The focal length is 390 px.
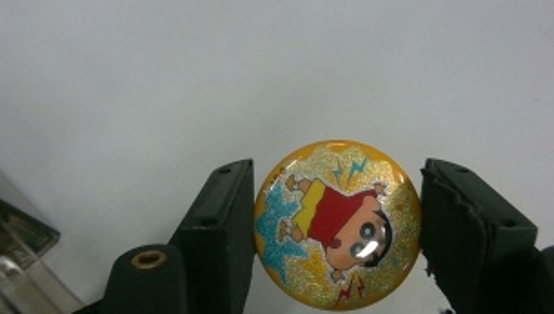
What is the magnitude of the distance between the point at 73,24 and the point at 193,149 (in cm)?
10.0

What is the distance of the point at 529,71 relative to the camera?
21.4cm

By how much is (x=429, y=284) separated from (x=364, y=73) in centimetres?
11.1

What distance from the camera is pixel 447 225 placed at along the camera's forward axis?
0.078 meters

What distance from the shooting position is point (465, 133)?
194 millimetres

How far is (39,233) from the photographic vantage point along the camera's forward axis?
0.151m

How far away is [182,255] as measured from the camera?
0.070m

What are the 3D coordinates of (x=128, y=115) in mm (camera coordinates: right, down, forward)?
(-70, -20, 192)

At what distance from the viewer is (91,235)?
6.50 inches

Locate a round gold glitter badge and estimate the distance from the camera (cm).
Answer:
(336, 225), 8.7 cm

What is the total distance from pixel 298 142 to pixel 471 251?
125 millimetres

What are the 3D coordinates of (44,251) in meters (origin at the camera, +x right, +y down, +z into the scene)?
(-0.092, 0.038, 0.160)

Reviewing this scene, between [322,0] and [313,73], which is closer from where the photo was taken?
[313,73]

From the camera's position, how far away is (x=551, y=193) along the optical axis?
0.180 metres

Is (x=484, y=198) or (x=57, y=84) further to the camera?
(x=57, y=84)

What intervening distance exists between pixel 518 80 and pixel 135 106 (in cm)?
20.3

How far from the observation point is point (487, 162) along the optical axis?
0.187 metres

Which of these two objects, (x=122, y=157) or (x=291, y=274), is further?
(x=122, y=157)
